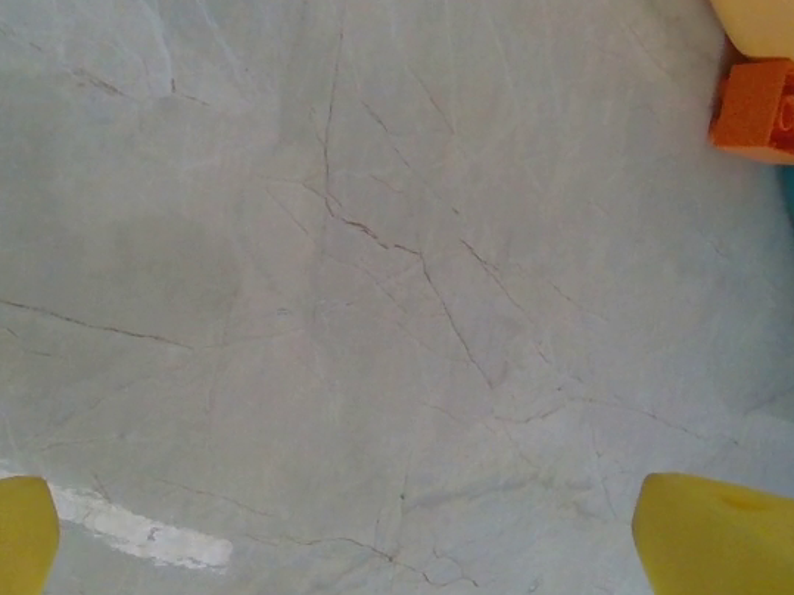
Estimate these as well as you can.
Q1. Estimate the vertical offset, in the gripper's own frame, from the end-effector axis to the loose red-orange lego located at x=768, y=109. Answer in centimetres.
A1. Move the gripper 3.8 cm up.

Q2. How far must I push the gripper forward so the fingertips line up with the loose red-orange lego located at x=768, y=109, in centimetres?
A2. Close to 15.3 cm.

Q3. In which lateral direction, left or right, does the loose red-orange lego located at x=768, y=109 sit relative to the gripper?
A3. Hmm, right.

